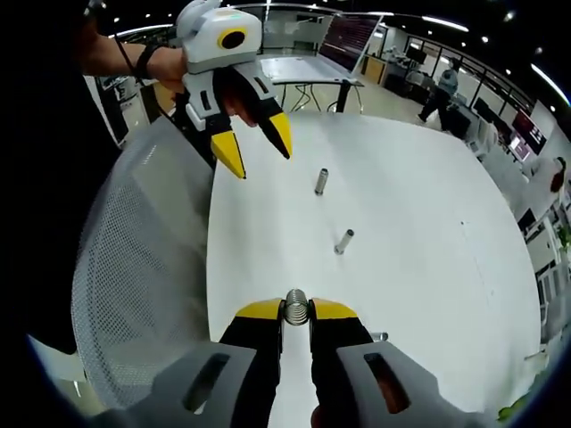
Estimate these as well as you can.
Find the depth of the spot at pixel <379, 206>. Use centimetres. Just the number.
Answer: 35.2
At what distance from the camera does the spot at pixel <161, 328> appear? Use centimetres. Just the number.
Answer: 19.5
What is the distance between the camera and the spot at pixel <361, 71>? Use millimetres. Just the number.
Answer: 3763
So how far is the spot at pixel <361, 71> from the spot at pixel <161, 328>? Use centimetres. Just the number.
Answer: 586.6
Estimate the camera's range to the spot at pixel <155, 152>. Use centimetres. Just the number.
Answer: 24.2
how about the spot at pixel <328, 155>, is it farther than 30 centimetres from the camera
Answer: Yes
